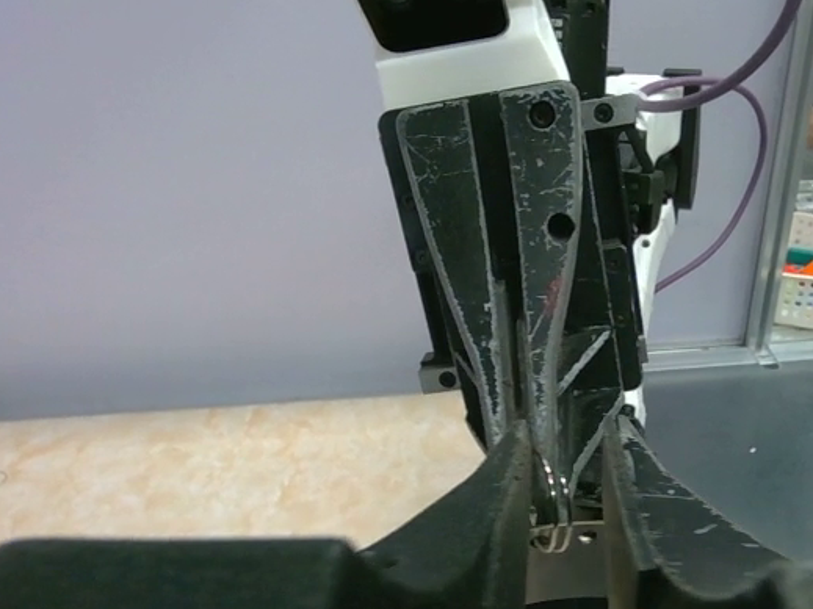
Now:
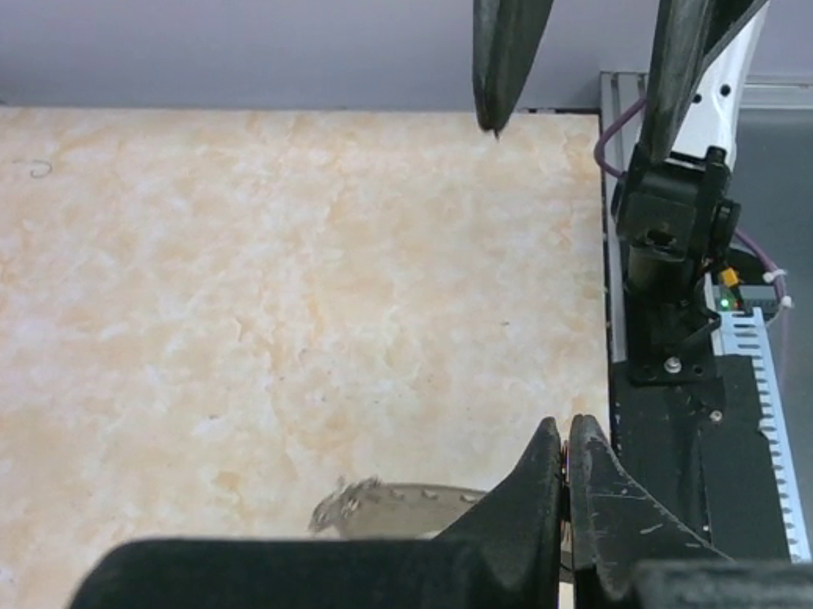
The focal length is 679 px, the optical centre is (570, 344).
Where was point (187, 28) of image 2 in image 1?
[158, 343]
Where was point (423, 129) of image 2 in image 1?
[371, 412]
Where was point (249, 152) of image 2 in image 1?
[206, 446]
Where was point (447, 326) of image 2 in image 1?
hidden
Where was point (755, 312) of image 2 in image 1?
hidden
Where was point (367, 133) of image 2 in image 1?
[319, 420]
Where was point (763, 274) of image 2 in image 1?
hidden
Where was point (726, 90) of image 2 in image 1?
hidden
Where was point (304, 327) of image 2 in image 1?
out of view
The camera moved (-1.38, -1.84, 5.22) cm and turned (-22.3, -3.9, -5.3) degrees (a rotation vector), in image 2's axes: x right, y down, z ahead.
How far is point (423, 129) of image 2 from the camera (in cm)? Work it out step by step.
Match in image 1: (371, 412)
Lens distortion: small
With the camera's turn undone = (371, 412) rotated by (22.3, 3.9, 5.3) degrees = (420, 126)
Shift in x = 420 - 423 = -3 px, too small to triangulate
Estimated depth ≈ 71.2 cm
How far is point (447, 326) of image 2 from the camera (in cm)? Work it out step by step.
Match in image 1: hidden, so can't triangulate
Estimated depth ≈ 56.6 cm
